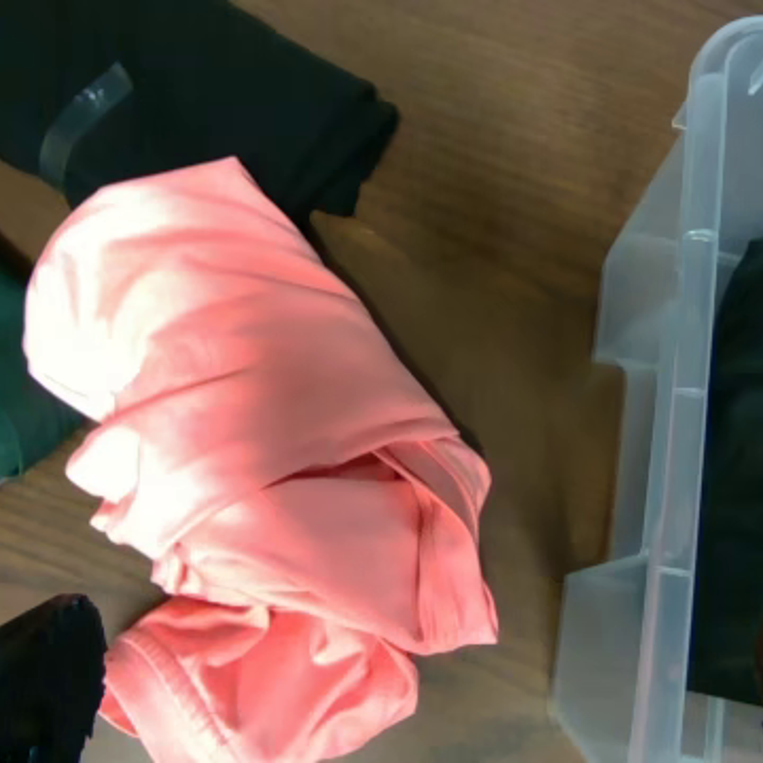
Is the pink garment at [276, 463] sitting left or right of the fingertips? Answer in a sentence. Measured against the claw, the pink garment at [276, 463] lies left.
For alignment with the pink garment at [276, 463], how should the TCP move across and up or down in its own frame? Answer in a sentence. Aligning the claw with the pink garment at [276, 463] in the tool frame takes 5.0 cm left and 6.2 cm down.
